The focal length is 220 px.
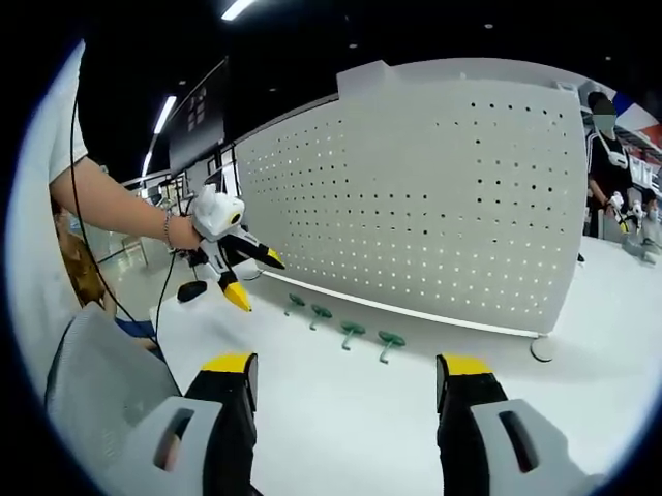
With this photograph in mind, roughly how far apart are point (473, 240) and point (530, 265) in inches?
3.80

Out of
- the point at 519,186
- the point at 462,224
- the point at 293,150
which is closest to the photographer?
the point at 519,186

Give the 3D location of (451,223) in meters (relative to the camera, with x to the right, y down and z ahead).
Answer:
(0.150, -0.042, 0.275)

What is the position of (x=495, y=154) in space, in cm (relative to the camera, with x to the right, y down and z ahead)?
(19.2, -12.5, 20.5)

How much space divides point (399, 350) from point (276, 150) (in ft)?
1.439

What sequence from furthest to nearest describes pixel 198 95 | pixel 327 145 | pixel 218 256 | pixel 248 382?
pixel 198 95, pixel 327 145, pixel 218 256, pixel 248 382

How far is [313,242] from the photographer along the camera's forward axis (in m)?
0.439

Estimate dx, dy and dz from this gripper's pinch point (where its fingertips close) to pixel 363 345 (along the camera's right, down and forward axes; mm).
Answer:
(20, 84, 184)

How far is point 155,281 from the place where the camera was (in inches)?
94.17

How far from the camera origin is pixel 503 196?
0.718 feet

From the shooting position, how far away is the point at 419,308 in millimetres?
352

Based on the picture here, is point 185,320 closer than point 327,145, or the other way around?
point 327,145

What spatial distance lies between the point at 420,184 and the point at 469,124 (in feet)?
0.369

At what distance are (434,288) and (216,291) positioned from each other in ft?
1.729

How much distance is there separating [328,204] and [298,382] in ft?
0.966

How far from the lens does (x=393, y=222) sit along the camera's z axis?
1.070 ft

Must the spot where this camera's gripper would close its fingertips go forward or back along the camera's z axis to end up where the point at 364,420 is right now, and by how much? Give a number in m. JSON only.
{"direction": "forward", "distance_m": 0.064}

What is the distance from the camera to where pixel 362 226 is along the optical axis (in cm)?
36.1

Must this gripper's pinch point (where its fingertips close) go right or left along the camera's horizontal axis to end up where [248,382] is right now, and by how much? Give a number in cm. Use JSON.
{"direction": "left", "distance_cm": 5.2}

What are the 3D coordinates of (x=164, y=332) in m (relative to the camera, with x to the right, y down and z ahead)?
(-0.398, 0.175, 0.345)

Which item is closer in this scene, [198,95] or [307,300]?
[307,300]

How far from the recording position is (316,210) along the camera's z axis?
1.348ft

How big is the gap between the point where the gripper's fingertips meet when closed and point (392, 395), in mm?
155

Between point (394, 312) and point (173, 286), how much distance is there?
274.4 cm

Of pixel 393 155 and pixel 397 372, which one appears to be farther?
pixel 393 155

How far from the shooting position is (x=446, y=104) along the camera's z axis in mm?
214

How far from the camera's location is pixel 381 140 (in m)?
0.287
